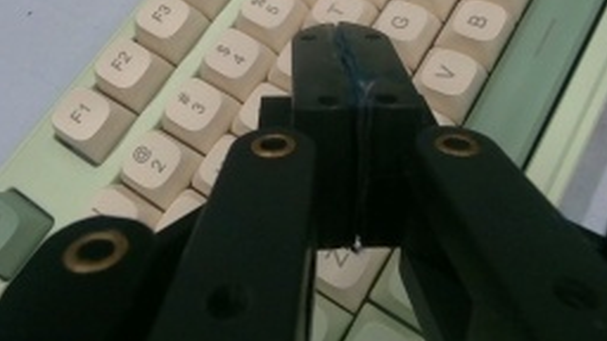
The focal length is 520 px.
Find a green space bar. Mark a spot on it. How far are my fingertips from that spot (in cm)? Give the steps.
Where the fingertips would meet: at (331, 80), depth ≈ 10.8 cm
Green space bar: at (522, 88), depth ≈ 13.5 cm
Ahead = object depth − fingertip depth = 13.5 − 10.8 = 2.7 cm
Right of the fingertips ≈ 5.2 cm
Down from the fingertips ≈ 0.1 cm
Total distance = √(ahead² + right² + down²) = √(2.7² + 5.2² + 0.1²) = 5.9 cm
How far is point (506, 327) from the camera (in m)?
0.053
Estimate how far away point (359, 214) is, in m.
0.088
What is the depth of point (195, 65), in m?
0.157
